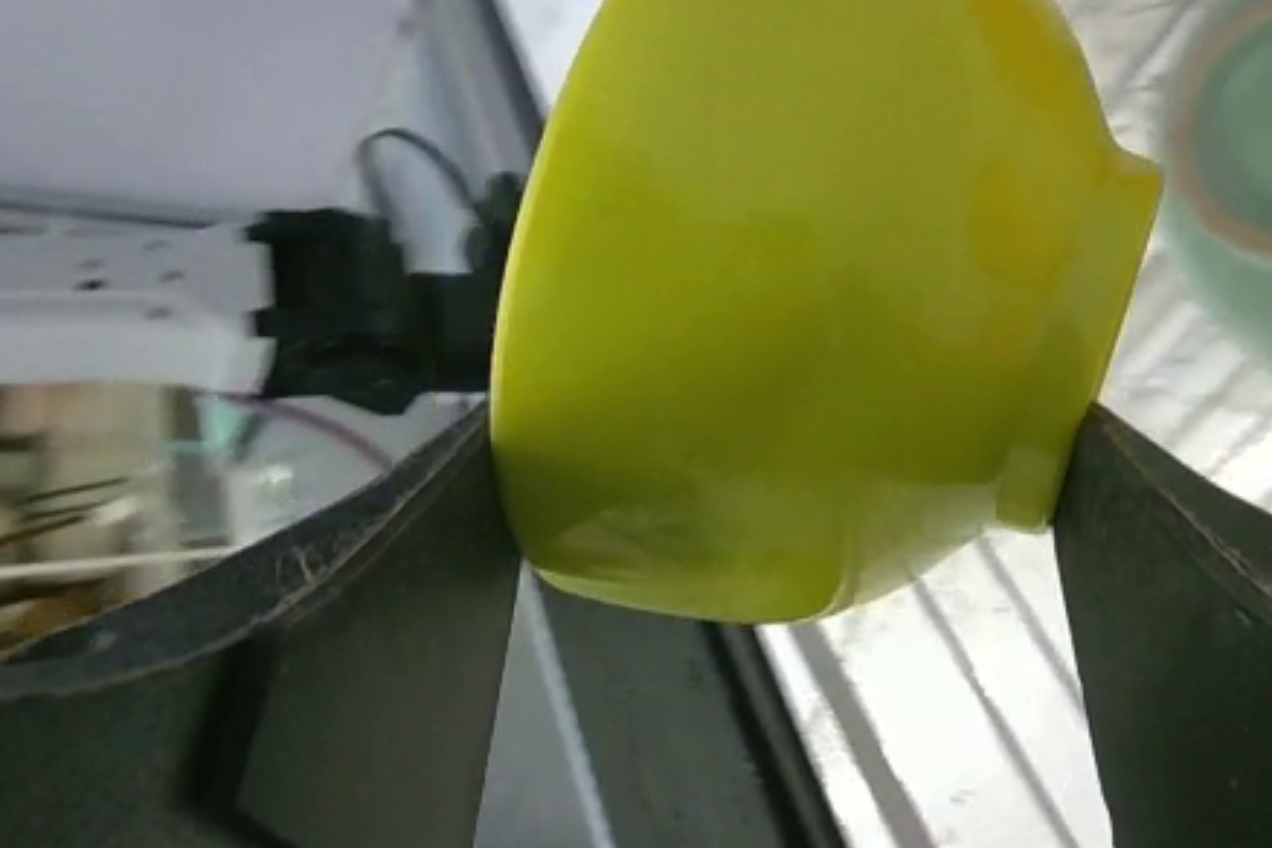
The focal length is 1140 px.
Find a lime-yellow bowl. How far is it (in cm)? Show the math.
Pixel: (840, 216)
Edges: (534, 168), (1107, 359)
Apparent size = √((1107 − 534)² + (359 − 168)²) = 604 px
Real size ≈ 7.0 cm
Depth = focal length × real size ÷ apparent size = 1140 × 7.0 ÷ 604 = 13.2 cm
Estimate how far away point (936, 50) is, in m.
0.128
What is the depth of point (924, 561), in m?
0.142
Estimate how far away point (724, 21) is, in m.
0.124
